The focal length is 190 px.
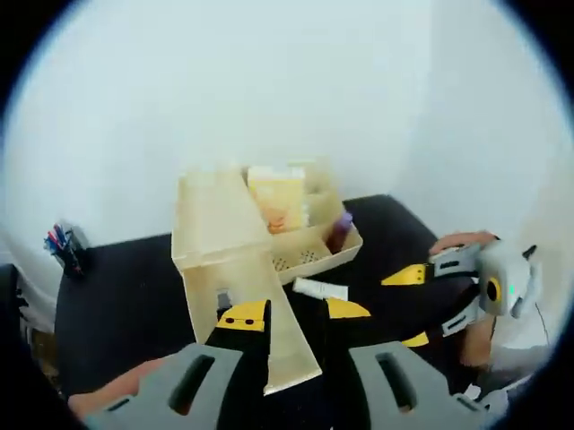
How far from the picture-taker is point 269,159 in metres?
0.42

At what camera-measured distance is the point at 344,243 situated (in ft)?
1.35

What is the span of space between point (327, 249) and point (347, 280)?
8.5 cm

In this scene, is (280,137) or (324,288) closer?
(324,288)

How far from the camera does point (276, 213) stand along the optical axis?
1.258ft

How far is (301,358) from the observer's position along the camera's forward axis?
0.18 m

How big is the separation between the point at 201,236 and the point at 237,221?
0.189 ft

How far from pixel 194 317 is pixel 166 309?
0.477ft

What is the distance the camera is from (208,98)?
27.5 centimetres

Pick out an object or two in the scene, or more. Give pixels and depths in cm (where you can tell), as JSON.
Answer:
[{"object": "purple bottle", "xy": [339, 231], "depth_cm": 39.0}, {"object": "pen holder", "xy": [65, 245]}, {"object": "orange-printed packet", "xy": [277, 202], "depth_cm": 37.7}, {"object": "cream organizer", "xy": [215, 219], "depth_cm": 26.2}]

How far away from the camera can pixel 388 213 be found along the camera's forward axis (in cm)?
61.1

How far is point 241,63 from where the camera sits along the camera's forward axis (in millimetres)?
253

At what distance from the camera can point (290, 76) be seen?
1.002 ft

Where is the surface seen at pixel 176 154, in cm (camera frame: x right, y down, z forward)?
(-22.6, -12.0, 31.2)

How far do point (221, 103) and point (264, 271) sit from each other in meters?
0.31

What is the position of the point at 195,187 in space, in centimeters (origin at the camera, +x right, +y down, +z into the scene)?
(-17.7, -5.1, 31.9)

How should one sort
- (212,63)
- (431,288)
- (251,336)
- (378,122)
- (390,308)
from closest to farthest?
(251,336) → (212,63) → (390,308) → (431,288) → (378,122)

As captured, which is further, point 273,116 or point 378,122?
point 378,122
